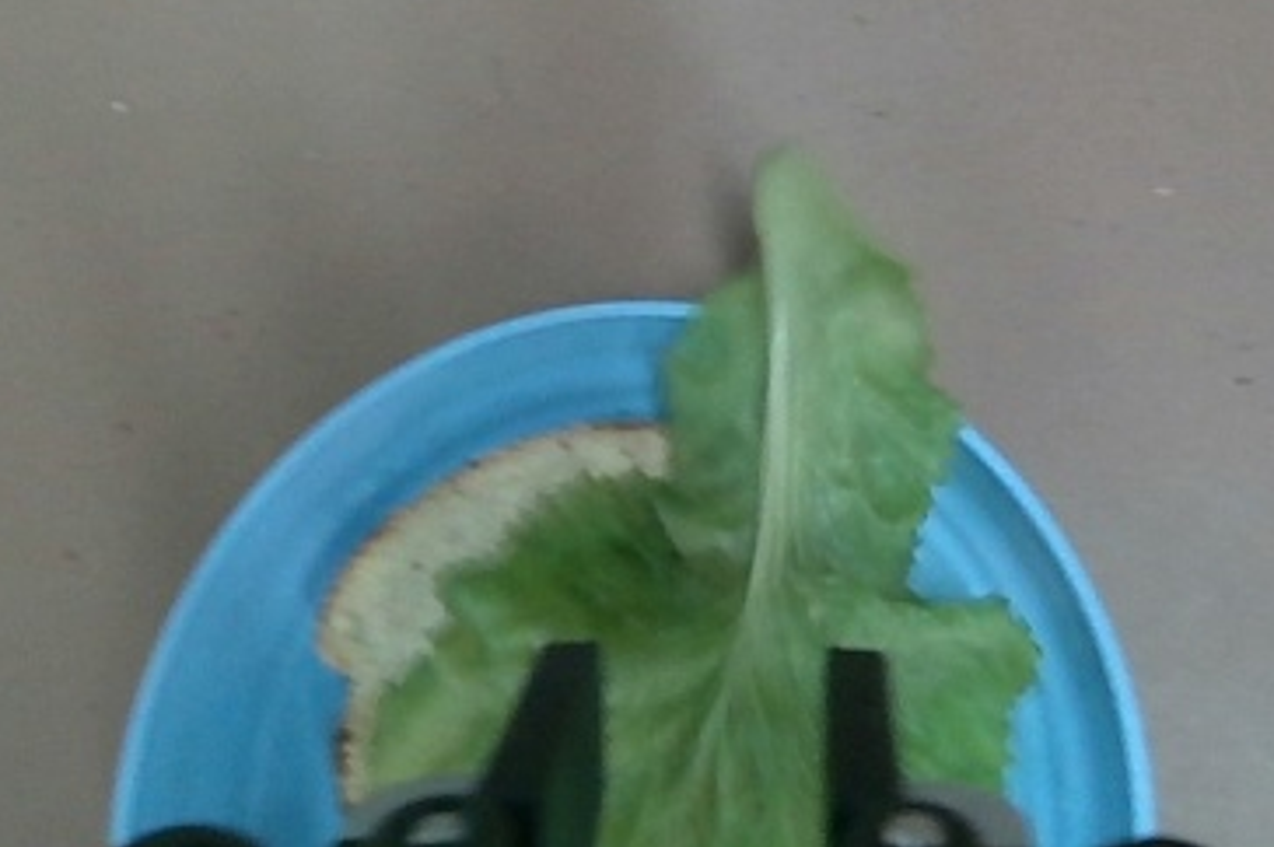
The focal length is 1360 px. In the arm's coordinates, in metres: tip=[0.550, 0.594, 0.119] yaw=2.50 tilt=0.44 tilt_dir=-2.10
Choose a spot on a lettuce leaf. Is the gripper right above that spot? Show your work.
Lettuce leaf: at (761, 586)
Spot straight below the gripper: (771, 717)
Error right in the picture ≈ -0.002 m
Error up in the picture ≈ 0.022 m
Picture right, in the arm's axes = (cos(yaw), sin(yaw)) = (cos(2.50), sin(2.50)) = (-0.801, 0.598)
Picture up, in the arm's axes = (-sin(yaw), cos(yaw)) = (-0.598, -0.801)
Move = error right · picture right + error up · picture up = -0.002 · (-0.801, 0.598) + 0.022 · (-0.598, -0.801) = (-0.012, -0.019) m
Goal = tip + move = (0.550, 0.594) + (-0.012, -0.019) = (0.538, 0.575) m
Length of the move = √((-0.012)² + (-0.019)²) = 0.022 m
Lined up (within 0.02 m)? 0.022 ≥ 0.02, so no
